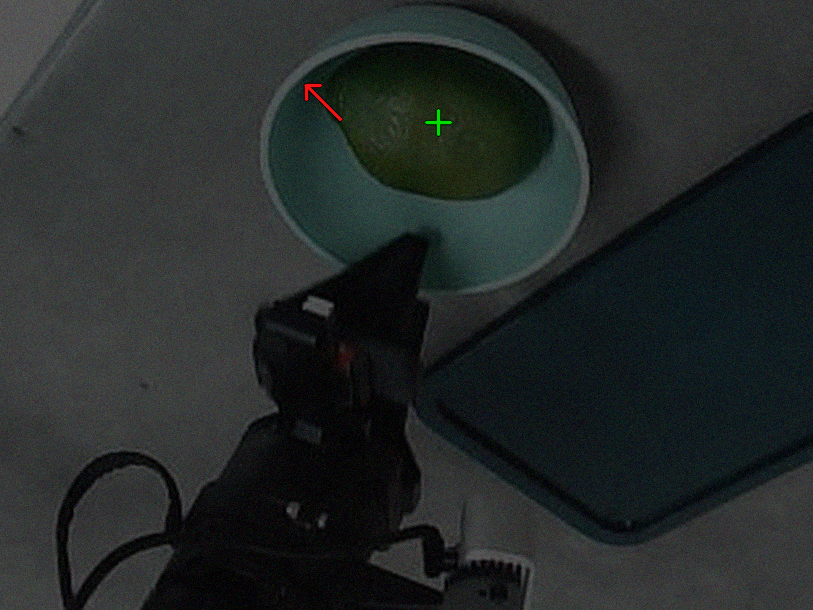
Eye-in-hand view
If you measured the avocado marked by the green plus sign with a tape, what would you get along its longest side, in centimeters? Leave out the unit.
8.5

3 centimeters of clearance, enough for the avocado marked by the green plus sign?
nope

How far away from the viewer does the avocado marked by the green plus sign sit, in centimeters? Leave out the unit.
43.3

